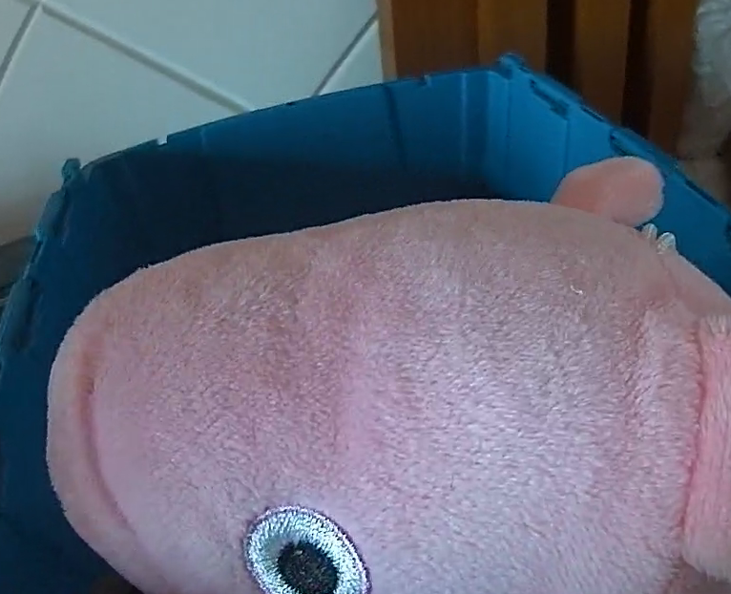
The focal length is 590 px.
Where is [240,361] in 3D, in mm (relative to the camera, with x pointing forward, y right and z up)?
(69, -15, -7)

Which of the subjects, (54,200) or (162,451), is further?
(54,200)

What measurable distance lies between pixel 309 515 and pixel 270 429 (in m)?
0.01

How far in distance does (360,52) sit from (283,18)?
124 millimetres

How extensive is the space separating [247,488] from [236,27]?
773mm

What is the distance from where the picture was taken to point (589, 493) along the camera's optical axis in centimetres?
5.7

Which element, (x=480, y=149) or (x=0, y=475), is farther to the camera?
(x=480, y=149)

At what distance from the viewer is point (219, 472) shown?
67mm

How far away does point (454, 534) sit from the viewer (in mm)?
60

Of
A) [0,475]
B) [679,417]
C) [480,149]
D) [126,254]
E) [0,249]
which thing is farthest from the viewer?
[0,249]

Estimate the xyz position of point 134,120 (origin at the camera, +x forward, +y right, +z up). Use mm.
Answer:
(741, -324, 242)

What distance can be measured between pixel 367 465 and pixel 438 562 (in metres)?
0.01

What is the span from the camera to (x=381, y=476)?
62mm

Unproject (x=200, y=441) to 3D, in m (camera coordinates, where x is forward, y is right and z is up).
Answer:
(0.068, -0.020, -0.017)

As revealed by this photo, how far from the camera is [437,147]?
1.739 feet

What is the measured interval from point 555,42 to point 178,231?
1.889 ft

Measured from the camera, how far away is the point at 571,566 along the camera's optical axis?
0.06 metres

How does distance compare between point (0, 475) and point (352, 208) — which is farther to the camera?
point (352, 208)

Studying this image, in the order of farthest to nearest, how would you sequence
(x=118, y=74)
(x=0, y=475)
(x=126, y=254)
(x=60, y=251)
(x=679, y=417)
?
(x=118, y=74)
(x=126, y=254)
(x=60, y=251)
(x=0, y=475)
(x=679, y=417)

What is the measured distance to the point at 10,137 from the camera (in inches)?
26.81

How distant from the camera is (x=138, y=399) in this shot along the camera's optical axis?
7.1 centimetres

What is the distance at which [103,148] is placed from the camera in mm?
746

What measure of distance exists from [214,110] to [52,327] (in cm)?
54.0
